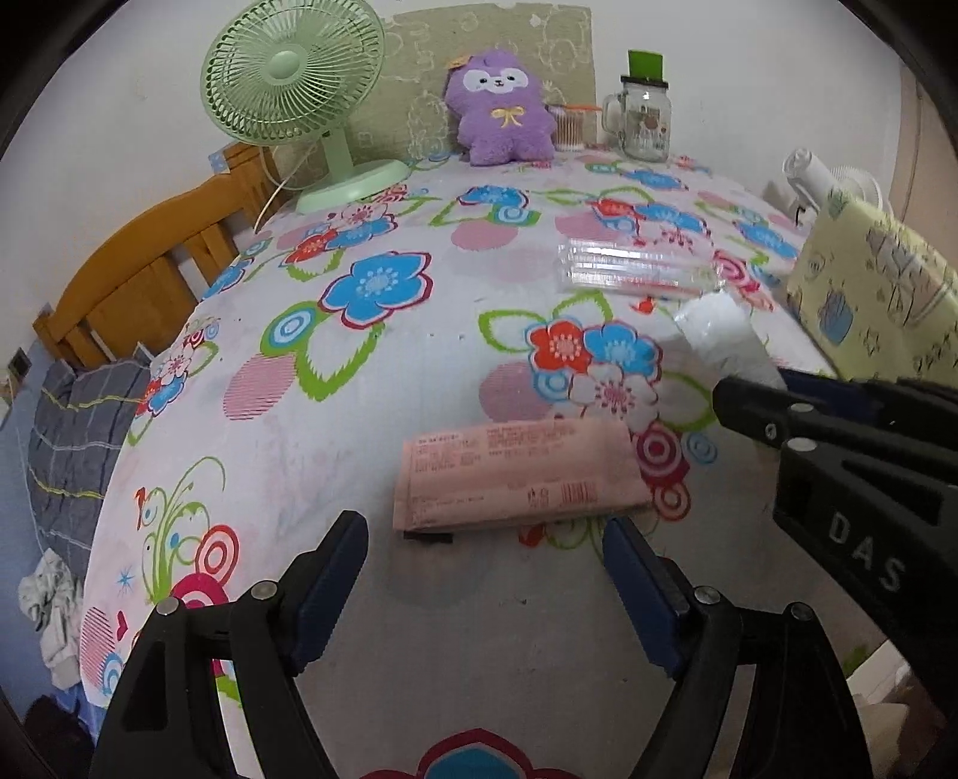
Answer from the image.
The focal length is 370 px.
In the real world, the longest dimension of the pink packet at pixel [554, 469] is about 9.3 cm.
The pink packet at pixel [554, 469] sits 13.0 cm from the camera.
